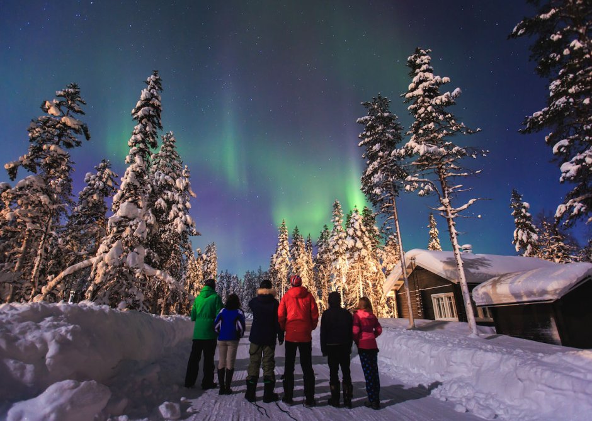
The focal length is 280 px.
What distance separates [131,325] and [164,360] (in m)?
1.71

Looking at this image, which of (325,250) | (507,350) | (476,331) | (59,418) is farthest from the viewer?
(325,250)

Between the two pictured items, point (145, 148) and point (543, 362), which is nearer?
point (543, 362)

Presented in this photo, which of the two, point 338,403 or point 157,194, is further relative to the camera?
point 157,194

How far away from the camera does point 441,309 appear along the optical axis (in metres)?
22.5

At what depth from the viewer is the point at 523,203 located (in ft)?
116

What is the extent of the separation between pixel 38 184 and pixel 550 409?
72.0ft

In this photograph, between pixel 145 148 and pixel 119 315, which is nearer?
pixel 119 315

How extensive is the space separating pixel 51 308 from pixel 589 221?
18.2 meters

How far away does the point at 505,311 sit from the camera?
16.6m

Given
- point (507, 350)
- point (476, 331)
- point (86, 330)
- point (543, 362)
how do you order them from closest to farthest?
point (86, 330) → point (543, 362) → point (507, 350) → point (476, 331)

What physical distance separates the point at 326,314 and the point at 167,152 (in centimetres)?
2144

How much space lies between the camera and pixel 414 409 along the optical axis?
5047mm

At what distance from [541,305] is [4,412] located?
20.1 metres

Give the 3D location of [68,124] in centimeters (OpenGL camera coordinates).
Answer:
(-1366, 519, -1689)

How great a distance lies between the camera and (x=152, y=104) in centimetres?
1748

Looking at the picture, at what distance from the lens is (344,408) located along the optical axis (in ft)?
16.5

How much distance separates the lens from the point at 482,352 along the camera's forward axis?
671cm

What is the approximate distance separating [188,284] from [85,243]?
1031 inches

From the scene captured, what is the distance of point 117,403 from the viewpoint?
404 centimetres

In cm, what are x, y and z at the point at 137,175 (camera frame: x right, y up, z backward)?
(-881, 196, -1560)

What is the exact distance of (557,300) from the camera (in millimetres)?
13961

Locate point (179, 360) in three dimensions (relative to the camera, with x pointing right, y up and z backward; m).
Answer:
(-3.30, -4.26, -7.97)
